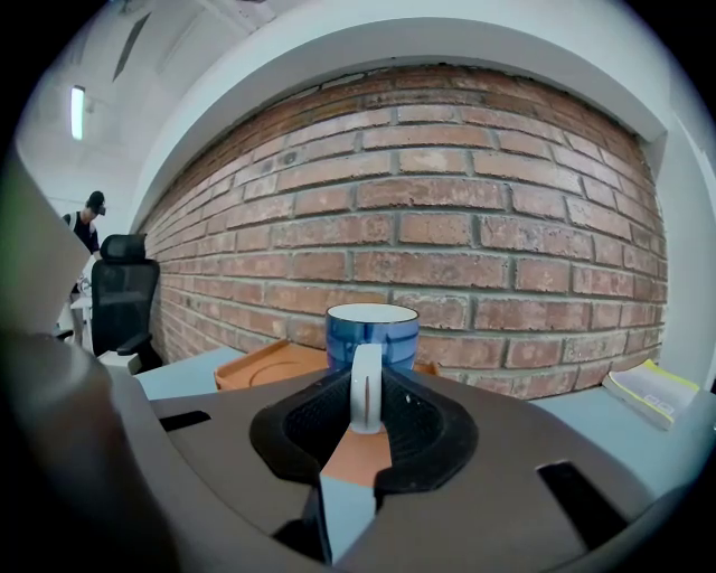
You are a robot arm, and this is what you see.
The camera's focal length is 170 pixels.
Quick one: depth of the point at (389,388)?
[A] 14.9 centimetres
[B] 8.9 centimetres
[B]
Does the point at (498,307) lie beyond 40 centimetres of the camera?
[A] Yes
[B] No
[B]
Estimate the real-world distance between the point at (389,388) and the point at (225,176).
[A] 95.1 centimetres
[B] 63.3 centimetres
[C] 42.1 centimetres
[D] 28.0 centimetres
[B]
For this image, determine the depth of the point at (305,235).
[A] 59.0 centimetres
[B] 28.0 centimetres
[B]
